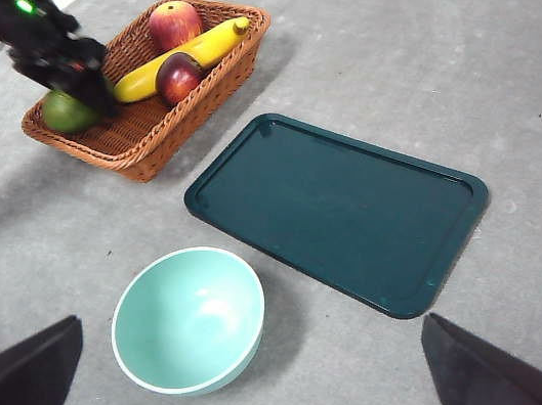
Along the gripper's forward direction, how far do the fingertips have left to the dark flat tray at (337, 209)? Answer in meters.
About 0.315 meters along the axis.
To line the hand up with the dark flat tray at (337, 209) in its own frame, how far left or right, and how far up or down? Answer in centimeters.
You'd move 8.2 centimeters right and 8.1 centimeters down.
